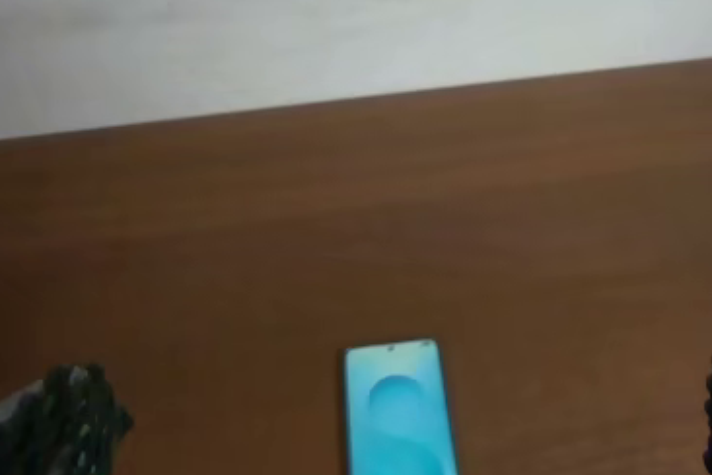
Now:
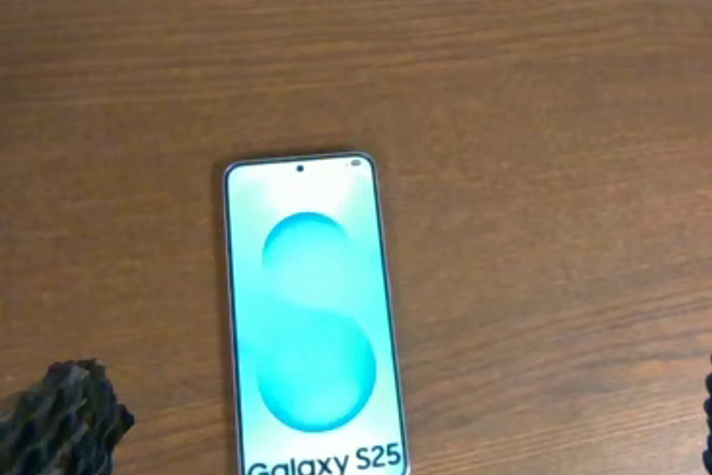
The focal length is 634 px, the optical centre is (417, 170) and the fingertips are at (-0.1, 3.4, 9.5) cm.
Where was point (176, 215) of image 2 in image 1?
[312, 381]
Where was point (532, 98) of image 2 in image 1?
[546, 301]
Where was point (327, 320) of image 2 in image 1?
[410, 447]
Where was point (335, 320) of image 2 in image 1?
[415, 447]
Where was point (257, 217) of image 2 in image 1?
[364, 380]
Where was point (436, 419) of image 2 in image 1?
out of view
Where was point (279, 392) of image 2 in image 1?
out of view
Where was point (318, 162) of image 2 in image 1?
[402, 345]
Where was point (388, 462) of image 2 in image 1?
out of view
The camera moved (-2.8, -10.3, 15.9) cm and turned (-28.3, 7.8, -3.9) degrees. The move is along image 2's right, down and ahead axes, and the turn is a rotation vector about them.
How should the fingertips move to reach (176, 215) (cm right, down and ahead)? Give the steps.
Same point in image 1: (312, 381)
Lens distortion: small
Corrected for the turn = (312, 381) rotated by (28.3, -7.8, 3.9) degrees = (221, 50)
Shift in y = 50 - 215 = -165 px
Pixels from centre = 50 - 170 = -120 px
Depth = (focal length × move down - pixels from centre × move ahead) / shift = (634 × (-10.3) - (-120) × 15.9) / (-165) = (-6530.2 - (-1908)) / (-165) = -4622.2 / (-165) = 28.0 cm
Right of the camera = (x - centre x) × depth / focal length = (176 - 417) × 28.0 / 634 = -10.6 cm
Down from the camera = (y - centre y) × depth / focal length = (215 - 170) × 28.0 / 634 = 2.0 cm
Offset = (right, down, depth) - fingertips = (-10.6, 2.0, 28.0) - (-0.1, 3.4, 9.5) = (-10.5, -1.4, 18.5) cm
Between the fingers? no
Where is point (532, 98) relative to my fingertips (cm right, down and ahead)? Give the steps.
Same point in image 1: (546, 301)
Lens distortion: small
Corrected for the turn = (546, 301) rotated by (28.3, -7.8, 3.9) degrees = (460, -13)
Shift in y = -13 - 98 = -111 px
Pixels from centre = -13 - 170 = -183 px
Depth = (focal length × move down - pixels from centre × move ahead) / shift = (634 × (-10.3) - (-183) × 15.9) / (-111) = (-6530.2 - (-2909.7)) / (-111) = -3620.5 / (-111) = 32.6 cm
Right of the camera = (x - centre x) × depth / focal length = (532 - 417) × 32.6 / 634 = 5.9 cm
Down from the camera = (y - centre y) × depth / focal length = (98 - 170) × 32.6 / 634 = -3.7 cm
Offset = (right, down, depth) - fingertips = (5.9, -3.7, 32.6) - (-0.1, 3.4, 9.5) = (6.0, -7.1, 23.1) cm
Between the fingers? no
